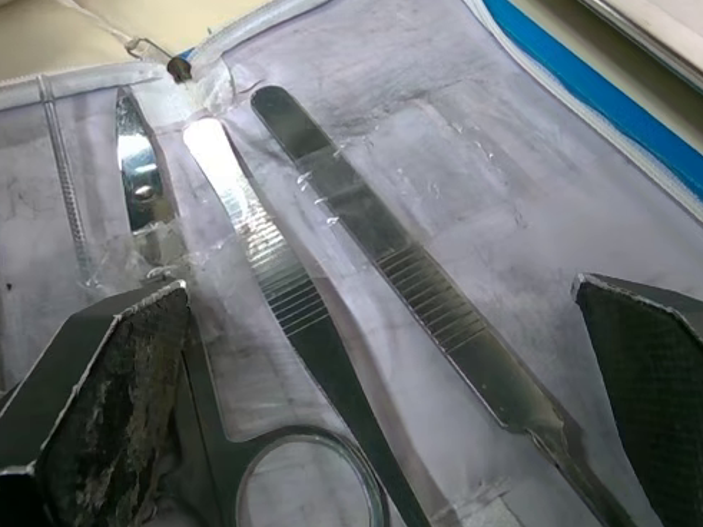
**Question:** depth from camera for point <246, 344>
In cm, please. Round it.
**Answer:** Around 10 centimeters.

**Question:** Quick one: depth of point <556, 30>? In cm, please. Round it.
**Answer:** 14 centimeters, roughly.

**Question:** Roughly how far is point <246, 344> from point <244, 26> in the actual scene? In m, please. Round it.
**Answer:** Approximately 0.09 meters.

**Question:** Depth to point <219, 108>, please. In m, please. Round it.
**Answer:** Depth: 0.13 meters.

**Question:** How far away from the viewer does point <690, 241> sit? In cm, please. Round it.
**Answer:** Looks like 11 centimeters.

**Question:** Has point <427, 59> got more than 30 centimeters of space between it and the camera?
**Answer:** No

